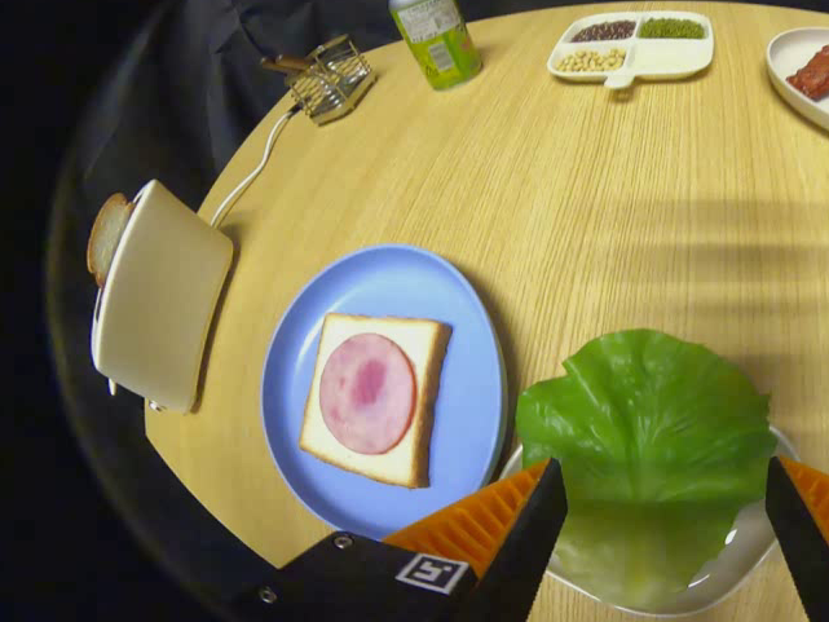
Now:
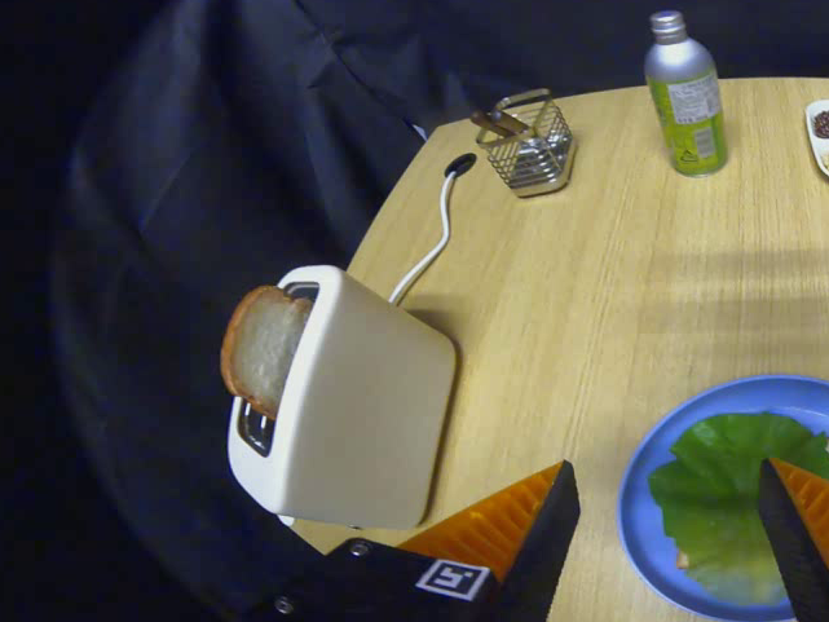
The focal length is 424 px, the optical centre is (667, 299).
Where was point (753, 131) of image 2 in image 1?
[520, 47]
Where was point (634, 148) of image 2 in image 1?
[415, 72]
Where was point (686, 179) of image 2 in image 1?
[435, 93]
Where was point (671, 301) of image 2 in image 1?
[371, 196]
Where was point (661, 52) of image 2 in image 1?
out of view
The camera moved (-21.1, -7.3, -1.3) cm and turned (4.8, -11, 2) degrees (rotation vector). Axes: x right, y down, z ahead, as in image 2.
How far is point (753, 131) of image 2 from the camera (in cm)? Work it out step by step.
Match in image 1: (520, 47)
Lens distortion: too large to triangulate
Estimated depth ≈ 46.9 cm
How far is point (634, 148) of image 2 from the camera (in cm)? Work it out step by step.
Match in image 1: (415, 72)
Lens distortion: too large to triangulate
Estimated depth ≈ 49.5 cm
